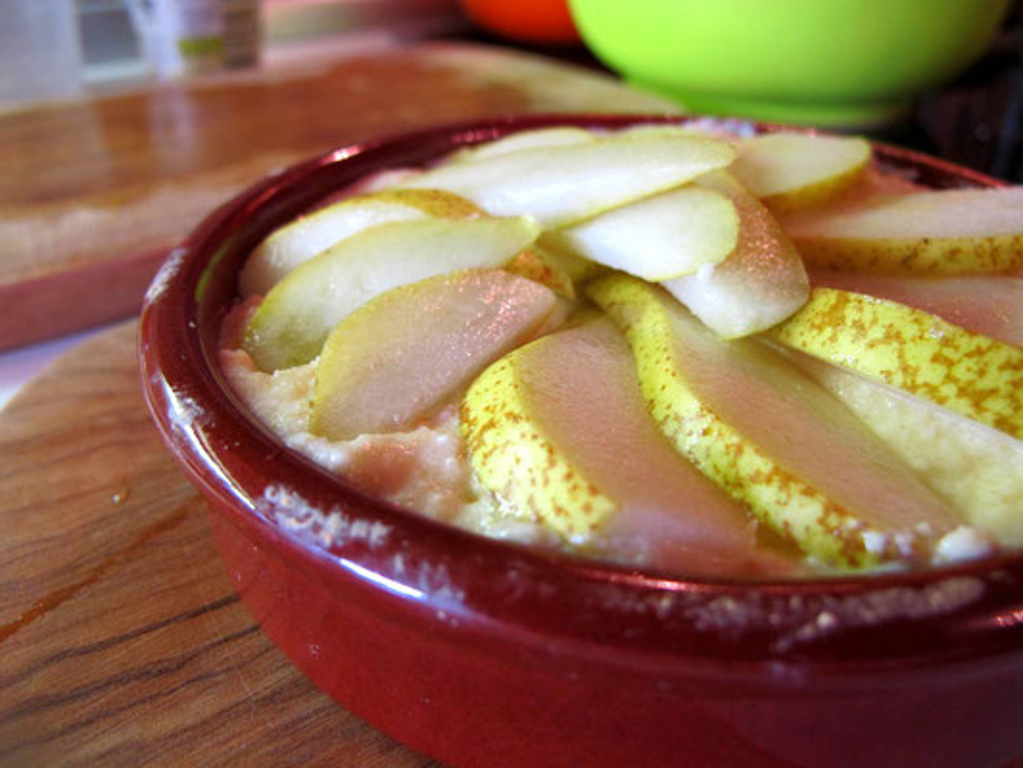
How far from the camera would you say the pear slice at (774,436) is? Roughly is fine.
21 cm
